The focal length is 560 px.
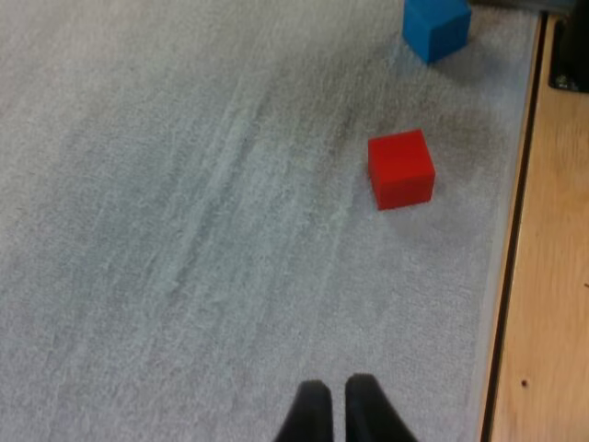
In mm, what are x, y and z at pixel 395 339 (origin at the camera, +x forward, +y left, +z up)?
(372, -59, -72)

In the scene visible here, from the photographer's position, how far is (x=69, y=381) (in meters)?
0.384

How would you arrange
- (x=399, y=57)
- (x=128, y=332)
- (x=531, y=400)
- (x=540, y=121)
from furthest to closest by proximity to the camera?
(x=399, y=57)
(x=540, y=121)
(x=128, y=332)
(x=531, y=400)

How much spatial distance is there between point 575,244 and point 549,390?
0.340 ft

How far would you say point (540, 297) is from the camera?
37.4 centimetres

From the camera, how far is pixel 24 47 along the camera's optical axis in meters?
0.534

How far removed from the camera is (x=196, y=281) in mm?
407

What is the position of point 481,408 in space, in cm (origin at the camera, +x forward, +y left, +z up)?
(34.8, -10.8, -10.9)

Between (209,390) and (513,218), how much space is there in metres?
0.242

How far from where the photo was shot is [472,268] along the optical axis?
38.8 centimetres

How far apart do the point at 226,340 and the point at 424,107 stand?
0.239m

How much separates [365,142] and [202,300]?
17.6cm

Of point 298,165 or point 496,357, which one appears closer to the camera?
point 496,357

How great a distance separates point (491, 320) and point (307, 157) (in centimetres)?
18.4

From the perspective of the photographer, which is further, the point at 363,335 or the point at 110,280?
the point at 110,280

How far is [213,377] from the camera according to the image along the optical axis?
0.375 metres

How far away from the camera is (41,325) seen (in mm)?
406

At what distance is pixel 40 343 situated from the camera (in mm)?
399

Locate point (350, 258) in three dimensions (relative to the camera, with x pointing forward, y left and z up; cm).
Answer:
(40.1, -3.1, -2.0)

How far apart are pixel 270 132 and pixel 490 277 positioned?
206 millimetres

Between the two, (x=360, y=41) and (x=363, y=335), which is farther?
(x=360, y=41)

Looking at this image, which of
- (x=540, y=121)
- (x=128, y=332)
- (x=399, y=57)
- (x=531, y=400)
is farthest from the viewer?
(x=399, y=57)

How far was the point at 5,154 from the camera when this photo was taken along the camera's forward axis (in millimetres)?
480
